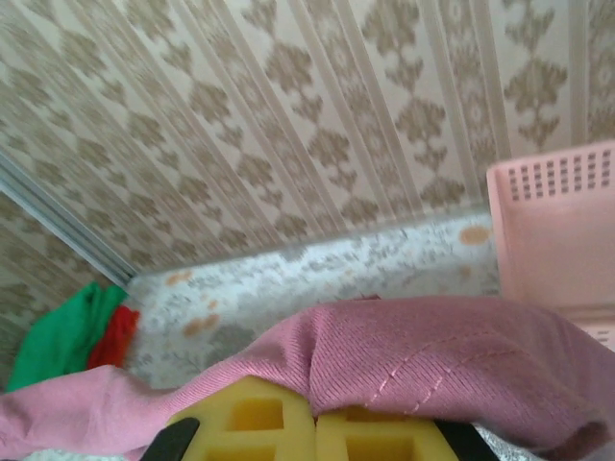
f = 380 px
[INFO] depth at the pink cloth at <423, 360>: 2.5 inches.
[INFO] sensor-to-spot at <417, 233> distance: 23.4 inches.
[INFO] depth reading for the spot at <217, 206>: 28.6 inches.
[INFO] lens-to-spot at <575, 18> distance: 15.8 inches.
